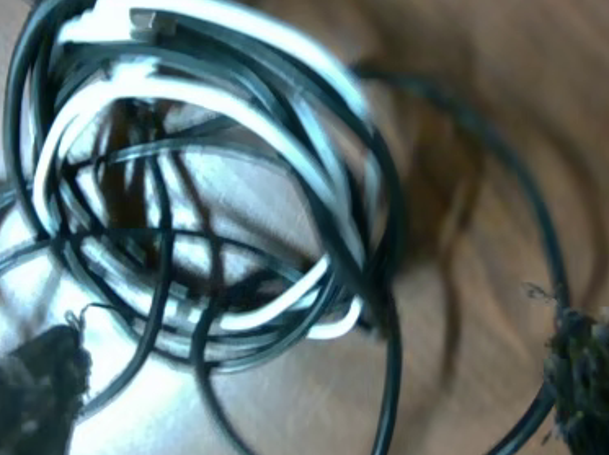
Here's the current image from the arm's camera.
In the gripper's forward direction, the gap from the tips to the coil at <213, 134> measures 95mm.
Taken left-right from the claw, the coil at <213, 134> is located 31mm left.
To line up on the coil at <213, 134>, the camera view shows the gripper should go up.
